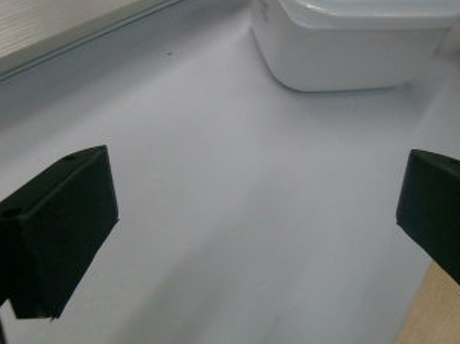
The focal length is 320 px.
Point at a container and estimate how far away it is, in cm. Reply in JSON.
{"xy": [345, 40], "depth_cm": 18.8}
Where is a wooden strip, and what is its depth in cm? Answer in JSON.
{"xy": [447, 321], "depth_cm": 15.2}
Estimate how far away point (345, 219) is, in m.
0.172
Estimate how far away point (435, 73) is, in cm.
25.9
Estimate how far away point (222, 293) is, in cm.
14.3
